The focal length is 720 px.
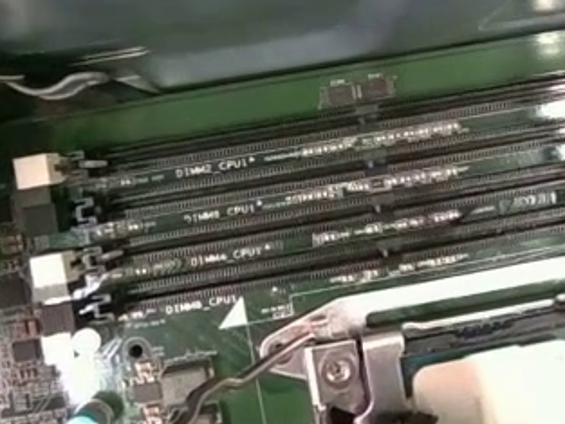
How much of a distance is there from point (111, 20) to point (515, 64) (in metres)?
0.10

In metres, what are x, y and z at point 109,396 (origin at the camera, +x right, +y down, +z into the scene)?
(-0.039, 0.042, 0.172)

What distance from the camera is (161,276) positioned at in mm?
168

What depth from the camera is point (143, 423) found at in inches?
6.78

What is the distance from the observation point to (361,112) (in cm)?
16.4

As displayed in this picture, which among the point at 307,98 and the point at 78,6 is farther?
the point at 307,98

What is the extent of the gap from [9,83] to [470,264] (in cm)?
10.5

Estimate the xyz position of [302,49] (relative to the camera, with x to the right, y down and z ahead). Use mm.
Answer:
(4, -36, 156)

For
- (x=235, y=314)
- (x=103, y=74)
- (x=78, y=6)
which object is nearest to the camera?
(x=78, y=6)

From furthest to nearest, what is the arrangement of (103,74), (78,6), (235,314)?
(235,314) > (103,74) > (78,6)

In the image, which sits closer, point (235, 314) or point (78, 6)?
point (78, 6)

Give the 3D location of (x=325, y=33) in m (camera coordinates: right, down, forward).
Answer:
(0.009, -0.036, 0.144)

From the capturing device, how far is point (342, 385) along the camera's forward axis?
0.17m

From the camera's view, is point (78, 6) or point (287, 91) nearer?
point (78, 6)

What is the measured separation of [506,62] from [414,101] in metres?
0.02

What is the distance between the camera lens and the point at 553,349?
0.16 m

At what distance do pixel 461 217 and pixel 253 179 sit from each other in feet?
0.16

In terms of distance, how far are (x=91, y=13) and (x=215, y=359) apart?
0.09m

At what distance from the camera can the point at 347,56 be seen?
16.4 cm

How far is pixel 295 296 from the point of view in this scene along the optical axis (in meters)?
0.17

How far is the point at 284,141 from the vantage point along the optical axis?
166mm

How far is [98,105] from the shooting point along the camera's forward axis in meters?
0.17

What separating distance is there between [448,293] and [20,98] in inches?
4.06
